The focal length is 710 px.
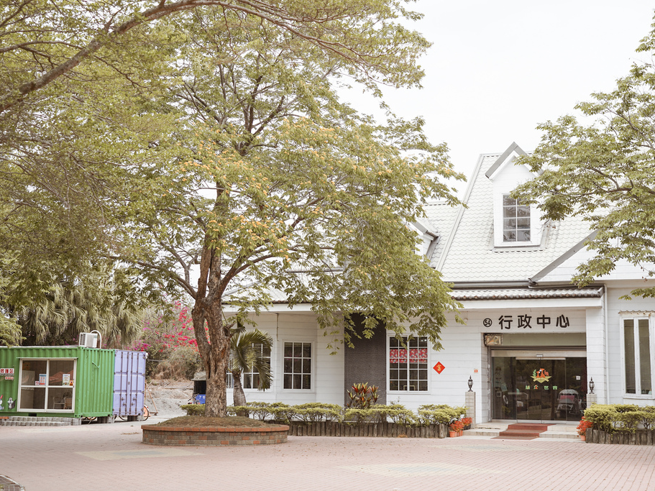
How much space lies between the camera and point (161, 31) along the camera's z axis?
8.69 meters

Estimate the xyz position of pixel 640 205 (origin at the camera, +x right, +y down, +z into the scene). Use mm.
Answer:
(5669, -730, 12873)

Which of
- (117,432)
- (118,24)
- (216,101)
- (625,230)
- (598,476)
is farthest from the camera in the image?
(117,432)

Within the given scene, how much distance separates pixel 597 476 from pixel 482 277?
1024cm

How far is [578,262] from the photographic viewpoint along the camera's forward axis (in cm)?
1933

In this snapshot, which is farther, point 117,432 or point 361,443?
point 117,432

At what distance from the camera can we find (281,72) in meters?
14.4

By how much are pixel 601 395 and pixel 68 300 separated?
20223mm

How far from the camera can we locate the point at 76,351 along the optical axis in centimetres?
2243

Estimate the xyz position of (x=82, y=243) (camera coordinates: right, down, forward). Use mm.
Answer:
(-3914, -35, 11377)

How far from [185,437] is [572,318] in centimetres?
1096

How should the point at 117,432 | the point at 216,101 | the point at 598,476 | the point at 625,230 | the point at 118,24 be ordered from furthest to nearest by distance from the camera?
the point at 117,432
the point at 216,101
the point at 625,230
the point at 598,476
the point at 118,24

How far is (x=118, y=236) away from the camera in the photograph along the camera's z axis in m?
12.5

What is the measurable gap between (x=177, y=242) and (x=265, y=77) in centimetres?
420

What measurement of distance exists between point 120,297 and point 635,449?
12031 mm

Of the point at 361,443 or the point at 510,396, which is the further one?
the point at 510,396

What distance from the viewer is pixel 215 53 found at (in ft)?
47.7

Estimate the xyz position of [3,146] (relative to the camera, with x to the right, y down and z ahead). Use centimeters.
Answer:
(-429, -131, 945)

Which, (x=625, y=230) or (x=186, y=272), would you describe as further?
(x=186, y=272)

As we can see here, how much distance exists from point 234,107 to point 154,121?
5.54m

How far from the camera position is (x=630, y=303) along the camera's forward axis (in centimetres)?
1879

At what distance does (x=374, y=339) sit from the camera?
21.6 m

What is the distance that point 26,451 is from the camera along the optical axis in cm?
1472
